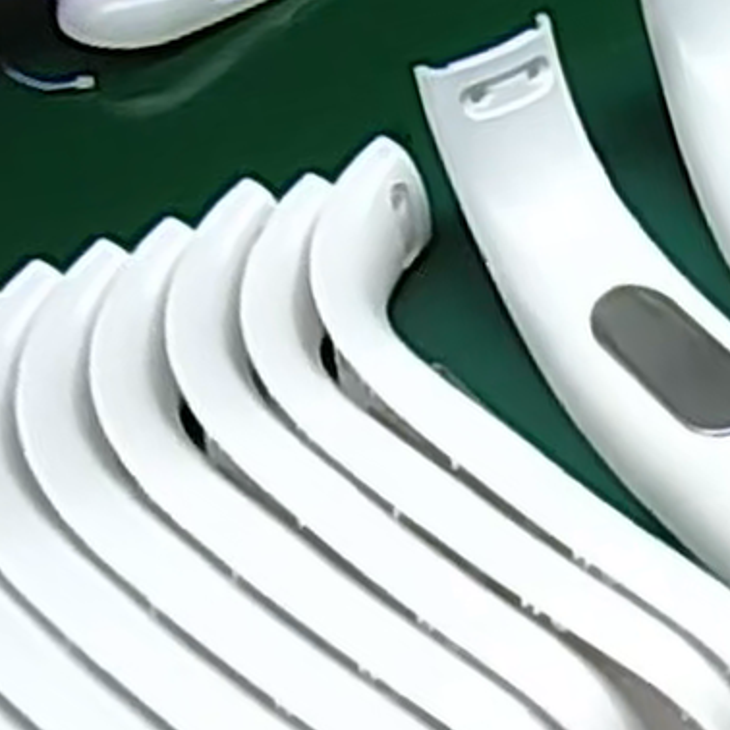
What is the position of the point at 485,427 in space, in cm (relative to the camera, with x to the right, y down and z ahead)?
(2.7, 1.4, 34.5)

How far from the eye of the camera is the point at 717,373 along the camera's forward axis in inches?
14.71

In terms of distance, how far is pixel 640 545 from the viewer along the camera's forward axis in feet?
1.043

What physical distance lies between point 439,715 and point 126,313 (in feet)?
0.471

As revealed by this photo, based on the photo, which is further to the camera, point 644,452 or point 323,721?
point 644,452

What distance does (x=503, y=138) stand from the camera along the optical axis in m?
0.416

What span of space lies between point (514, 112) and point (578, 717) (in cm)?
18.5

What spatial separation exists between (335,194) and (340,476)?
103 mm

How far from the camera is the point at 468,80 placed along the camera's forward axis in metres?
0.415

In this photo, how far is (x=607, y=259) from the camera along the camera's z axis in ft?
1.349

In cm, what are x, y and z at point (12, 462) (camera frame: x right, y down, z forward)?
(-7.8, 2.2, 35.8)

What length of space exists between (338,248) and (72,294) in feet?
0.221

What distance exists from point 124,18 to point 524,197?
193mm

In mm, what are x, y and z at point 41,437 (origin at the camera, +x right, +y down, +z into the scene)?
(-73, 16, 362)

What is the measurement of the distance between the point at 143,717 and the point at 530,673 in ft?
0.243

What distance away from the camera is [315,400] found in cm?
35.8

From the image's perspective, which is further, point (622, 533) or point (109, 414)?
point (109, 414)

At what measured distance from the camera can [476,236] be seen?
1.397 ft

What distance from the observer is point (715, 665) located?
296mm

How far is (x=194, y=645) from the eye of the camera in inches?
12.25
